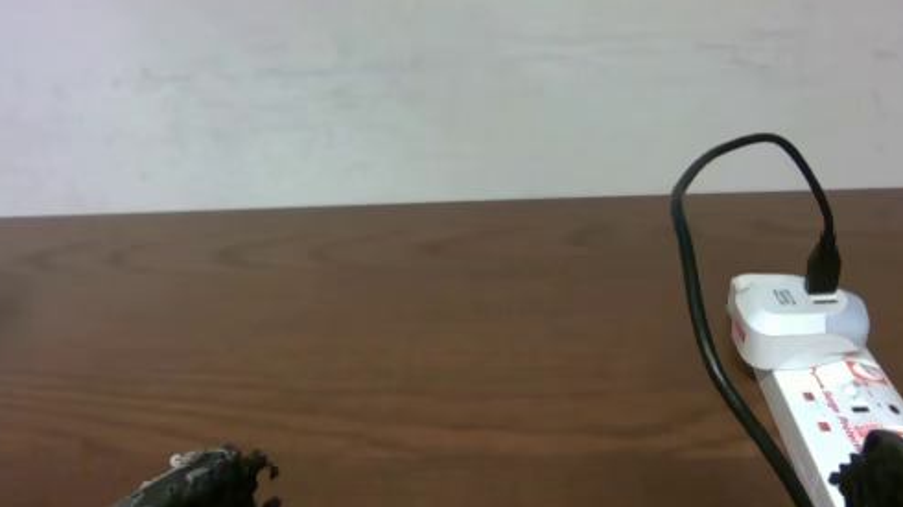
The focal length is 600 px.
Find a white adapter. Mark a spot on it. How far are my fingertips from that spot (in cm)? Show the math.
Where the fingertips would meet: pixel (536, 499), depth ≈ 9.5 cm
White adapter: pixel (798, 330), depth ≈ 33.0 cm
Forward = object depth - fingertip depth = 33.0 - 9.5 = 23.5 cm
Right of the fingertips ≈ 14.4 cm
Down from the fingertips ≈ -0.6 cm
Straight-line distance = √(forward² + right² + down²) = √(23.5² + 14.4² + (-0.6)²) = 27.6 cm
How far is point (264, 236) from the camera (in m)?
0.587
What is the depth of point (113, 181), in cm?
64.4
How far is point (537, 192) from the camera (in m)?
0.622
